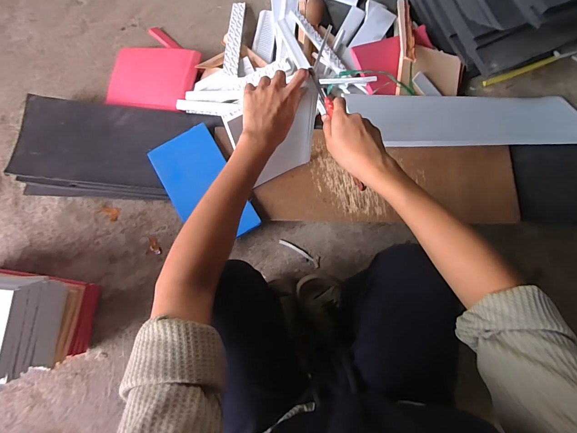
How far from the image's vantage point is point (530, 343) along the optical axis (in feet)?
0.86

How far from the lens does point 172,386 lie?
0.755 feet

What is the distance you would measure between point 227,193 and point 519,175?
76.1 cm

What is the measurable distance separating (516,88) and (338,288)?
732 mm

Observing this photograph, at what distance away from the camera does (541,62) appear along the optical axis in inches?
32.95

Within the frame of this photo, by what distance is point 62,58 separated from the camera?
0.84 metres

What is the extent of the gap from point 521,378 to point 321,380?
10.77 inches

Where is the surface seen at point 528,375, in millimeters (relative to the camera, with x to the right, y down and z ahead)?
(191, 126, 246)

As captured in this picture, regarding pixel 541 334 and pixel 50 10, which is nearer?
pixel 541 334

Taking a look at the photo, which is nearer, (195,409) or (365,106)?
(195,409)

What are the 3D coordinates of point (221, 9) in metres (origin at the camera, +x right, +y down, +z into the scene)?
(-0.189, -0.586, 0.878)

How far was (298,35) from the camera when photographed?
0.83 metres

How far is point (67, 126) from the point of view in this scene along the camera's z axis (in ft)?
2.38

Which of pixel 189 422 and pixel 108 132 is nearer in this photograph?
pixel 189 422

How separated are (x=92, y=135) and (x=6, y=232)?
1.042ft

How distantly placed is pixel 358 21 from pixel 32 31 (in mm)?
897

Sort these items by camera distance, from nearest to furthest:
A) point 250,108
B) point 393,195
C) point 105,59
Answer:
point 393,195
point 250,108
point 105,59

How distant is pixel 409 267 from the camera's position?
0.39 metres

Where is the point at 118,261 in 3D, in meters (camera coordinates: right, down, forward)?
(-0.416, 0.111, 0.757)

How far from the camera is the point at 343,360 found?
1.545 ft

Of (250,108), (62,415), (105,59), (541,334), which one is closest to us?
(541,334)

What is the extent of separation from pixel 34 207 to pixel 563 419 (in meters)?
0.99

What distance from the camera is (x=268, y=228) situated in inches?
30.15
